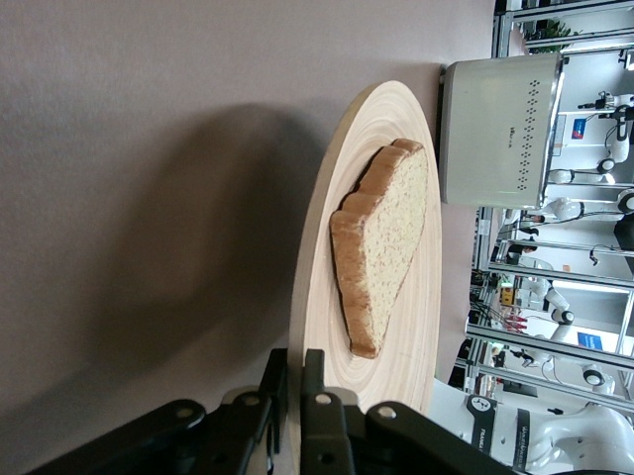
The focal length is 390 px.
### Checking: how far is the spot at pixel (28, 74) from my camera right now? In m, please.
Roughly 0.132 metres

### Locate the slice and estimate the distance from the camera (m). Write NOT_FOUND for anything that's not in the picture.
(384, 242), 0.236 metres

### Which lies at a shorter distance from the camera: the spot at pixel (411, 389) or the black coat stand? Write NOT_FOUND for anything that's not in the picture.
NOT_FOUND

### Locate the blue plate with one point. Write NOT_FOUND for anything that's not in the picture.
NOT_FOUND

